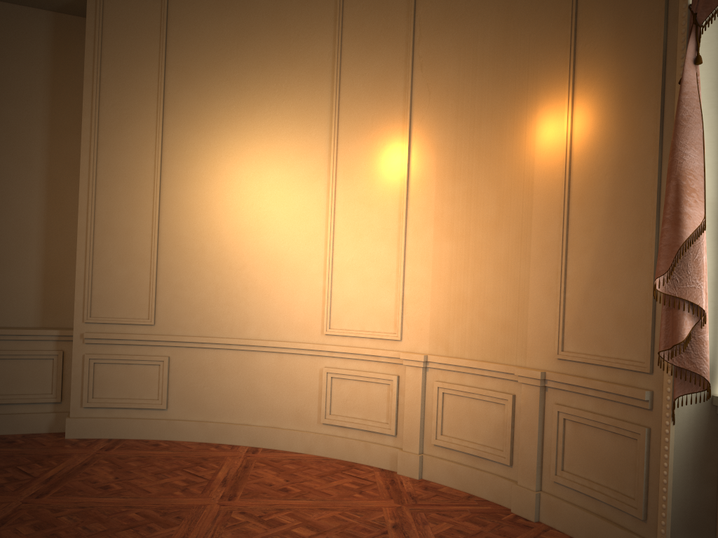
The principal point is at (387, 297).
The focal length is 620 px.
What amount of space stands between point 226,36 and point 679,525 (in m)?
4.87

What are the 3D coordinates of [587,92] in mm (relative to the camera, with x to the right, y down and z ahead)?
(1127, -1158, 3500)

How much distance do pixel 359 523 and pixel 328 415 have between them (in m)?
1.50

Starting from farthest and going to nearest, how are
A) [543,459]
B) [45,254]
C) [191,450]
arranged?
1. [45,254]
2. [191,450]
3. [543,459]

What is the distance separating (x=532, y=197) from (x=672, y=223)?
121cm

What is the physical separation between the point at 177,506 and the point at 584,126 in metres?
3.23

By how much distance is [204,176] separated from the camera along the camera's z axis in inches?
208

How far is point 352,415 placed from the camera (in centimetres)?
485

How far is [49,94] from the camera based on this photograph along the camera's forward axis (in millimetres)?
5573

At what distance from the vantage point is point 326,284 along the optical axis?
496 cm

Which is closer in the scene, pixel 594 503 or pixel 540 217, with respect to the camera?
pixel 594 503

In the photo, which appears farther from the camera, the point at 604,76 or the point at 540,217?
the point at 540,217

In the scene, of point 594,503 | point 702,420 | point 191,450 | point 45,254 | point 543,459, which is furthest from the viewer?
point 45,254

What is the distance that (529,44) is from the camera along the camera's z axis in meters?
3.91

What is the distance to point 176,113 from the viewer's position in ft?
17.3

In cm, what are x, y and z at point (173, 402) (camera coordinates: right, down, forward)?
(-182, 89, 528)

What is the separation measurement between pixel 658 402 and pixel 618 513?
0.65 meters

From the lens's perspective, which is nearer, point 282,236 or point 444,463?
point 444,463

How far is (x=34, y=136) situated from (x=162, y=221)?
148 cm

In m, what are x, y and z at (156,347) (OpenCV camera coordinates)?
(-1.97, 0.43, 5.28)

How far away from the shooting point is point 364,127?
4848 mm

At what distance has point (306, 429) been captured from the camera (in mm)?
5036

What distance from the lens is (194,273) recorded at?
5.27 m
